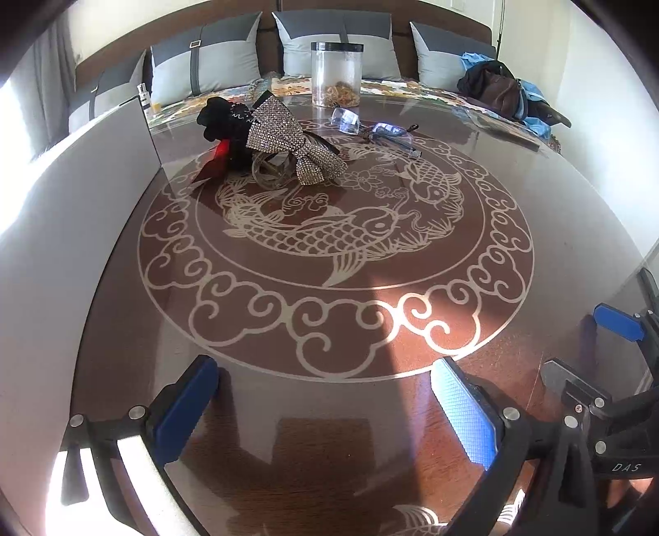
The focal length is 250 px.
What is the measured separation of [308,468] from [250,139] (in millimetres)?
197

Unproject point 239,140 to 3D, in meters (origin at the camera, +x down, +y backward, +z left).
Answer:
(-0.125, -0.185, 0.072)

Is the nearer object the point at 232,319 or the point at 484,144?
the point at 232,319

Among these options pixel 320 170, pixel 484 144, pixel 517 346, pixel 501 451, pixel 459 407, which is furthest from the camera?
pixel 484 144

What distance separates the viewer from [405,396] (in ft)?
0.342

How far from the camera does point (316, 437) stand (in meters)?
0.095

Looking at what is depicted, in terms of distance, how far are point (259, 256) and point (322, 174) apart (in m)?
0.087

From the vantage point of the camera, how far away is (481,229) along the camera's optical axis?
16.9cm

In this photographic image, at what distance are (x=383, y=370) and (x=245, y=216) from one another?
0.137 m

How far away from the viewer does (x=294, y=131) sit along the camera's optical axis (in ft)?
0.492

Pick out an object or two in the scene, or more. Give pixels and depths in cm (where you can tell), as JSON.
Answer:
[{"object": "clear ring-shaped clip", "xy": [268, 169]}, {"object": "lidded clear jar", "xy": [337, 74]}, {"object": "tall white box wall", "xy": [82, 206]}, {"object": "rhinestone bow clip", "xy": [288, 140], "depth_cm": 15.3}, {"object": "round fish-pattern table", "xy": [556, 231]}]

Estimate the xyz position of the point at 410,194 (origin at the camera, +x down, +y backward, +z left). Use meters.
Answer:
(-0.075, -0.190, -0.071)

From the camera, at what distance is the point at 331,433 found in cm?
9.6

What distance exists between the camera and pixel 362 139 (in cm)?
25.4

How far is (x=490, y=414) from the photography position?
63 millimetres

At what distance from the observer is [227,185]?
199 mm

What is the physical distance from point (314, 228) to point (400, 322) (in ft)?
0.269

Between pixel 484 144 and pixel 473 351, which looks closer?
pixel 473 351
